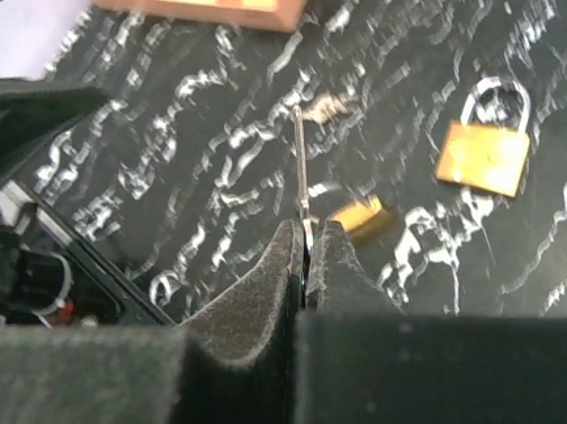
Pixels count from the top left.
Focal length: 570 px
<question>To grasp the brass padlock near 485,152, what opening width is needed?
a. 21 mm b. 37 mm c. 65 mm d. 115 mm</question>
<answer>c. 65 mm</answer>
